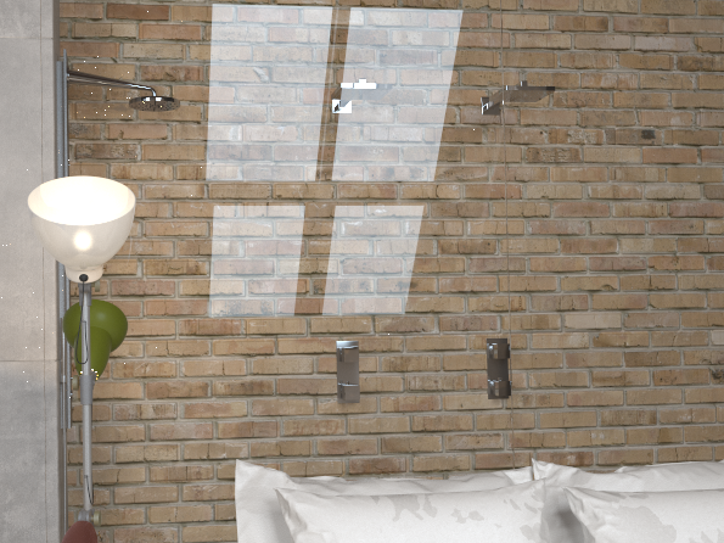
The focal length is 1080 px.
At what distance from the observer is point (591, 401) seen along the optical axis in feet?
11.2

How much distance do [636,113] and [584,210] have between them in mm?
358

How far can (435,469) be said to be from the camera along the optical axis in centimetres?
329

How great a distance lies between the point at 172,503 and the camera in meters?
3.11

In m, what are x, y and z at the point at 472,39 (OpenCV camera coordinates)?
(0.34, -0.72, 3.41)

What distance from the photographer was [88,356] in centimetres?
274

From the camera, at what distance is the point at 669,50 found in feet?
11.7

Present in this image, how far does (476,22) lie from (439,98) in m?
0.27

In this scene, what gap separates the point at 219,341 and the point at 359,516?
2.48ft

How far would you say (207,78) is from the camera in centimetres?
322

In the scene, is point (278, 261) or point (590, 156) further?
point (590, 156)

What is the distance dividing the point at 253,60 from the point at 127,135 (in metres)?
0.45

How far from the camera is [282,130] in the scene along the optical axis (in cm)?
326

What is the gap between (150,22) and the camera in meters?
3.19

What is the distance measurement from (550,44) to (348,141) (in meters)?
0.73

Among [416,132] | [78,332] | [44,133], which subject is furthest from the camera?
[416,132]

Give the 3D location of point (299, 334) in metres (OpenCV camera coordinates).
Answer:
(-0.19, 0.19, 3.23)

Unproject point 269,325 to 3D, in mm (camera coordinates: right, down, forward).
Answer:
(-277, 162, 3211)

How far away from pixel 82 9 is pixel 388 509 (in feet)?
5.56

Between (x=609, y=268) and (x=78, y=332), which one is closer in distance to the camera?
(x=78, y=332)

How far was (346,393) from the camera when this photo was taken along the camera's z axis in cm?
325

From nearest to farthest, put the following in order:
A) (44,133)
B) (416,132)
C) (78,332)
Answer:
(78,332), (44,133), (416,132)
